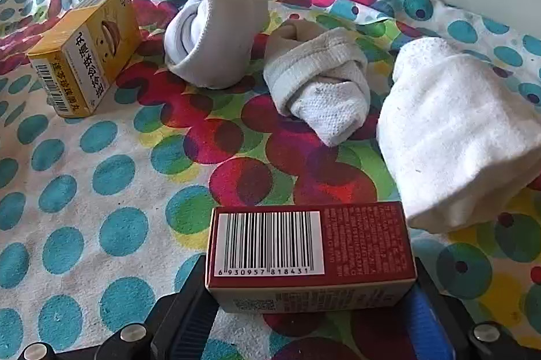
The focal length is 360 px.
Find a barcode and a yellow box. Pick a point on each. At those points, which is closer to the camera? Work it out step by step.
Barcode: at (266, 243), depth ≈ 10.2 cm
Yellow box: at (80, 56), depth ≈ 16.4 cm
Comparison: 10.2 < 16.4
Answer: barcode
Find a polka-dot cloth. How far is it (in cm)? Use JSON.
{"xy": [51, 230], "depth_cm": 13.6}
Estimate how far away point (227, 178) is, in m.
0.157
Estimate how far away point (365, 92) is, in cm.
16.1
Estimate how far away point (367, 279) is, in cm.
9.6
